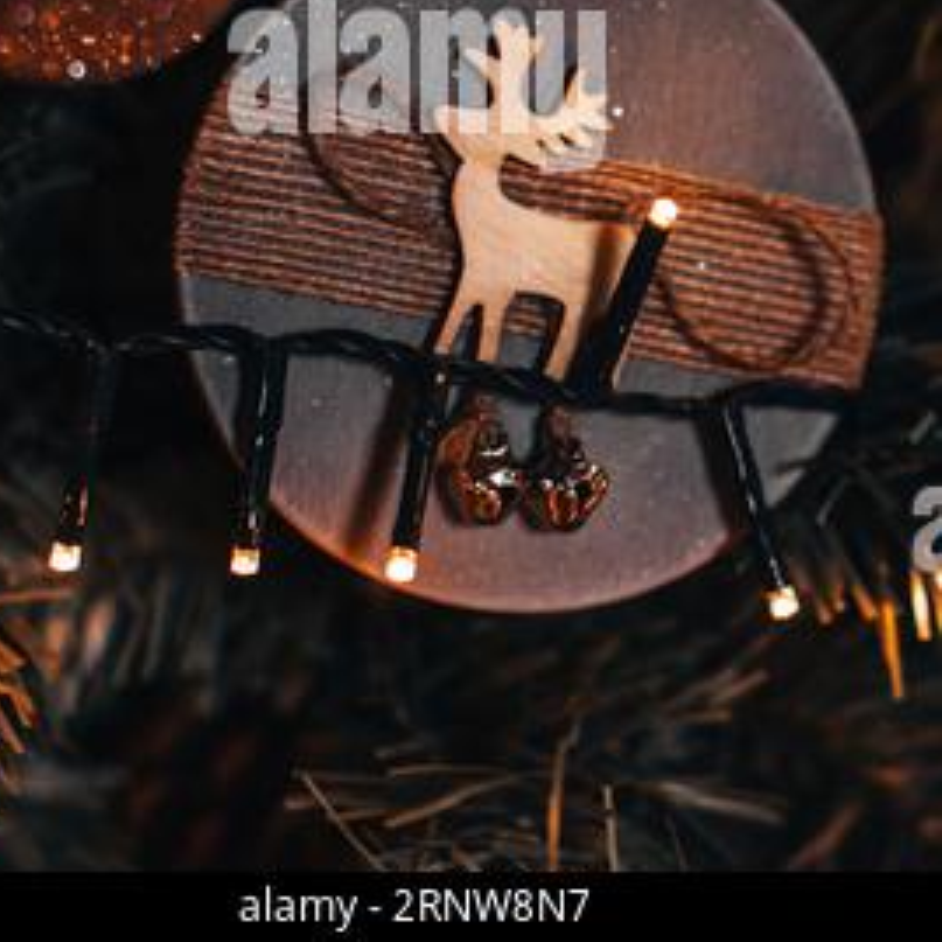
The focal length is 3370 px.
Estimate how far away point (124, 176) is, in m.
0.46
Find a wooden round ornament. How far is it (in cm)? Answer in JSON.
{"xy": [418, 250], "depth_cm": 43.4}
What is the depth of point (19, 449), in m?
0.46
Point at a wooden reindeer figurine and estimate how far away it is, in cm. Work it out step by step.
Location: (527, 271)
Edge pixels: (523, 29), (534, 523)
Size in pixels = √((534 - 523)² + (523 - 29)²) = 494 px
True size ≈ 6.3 cm
Distance = focal length · true size / size in pixels = 3370 · 6.3 / 494 = 43.0 cm
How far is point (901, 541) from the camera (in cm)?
45.4
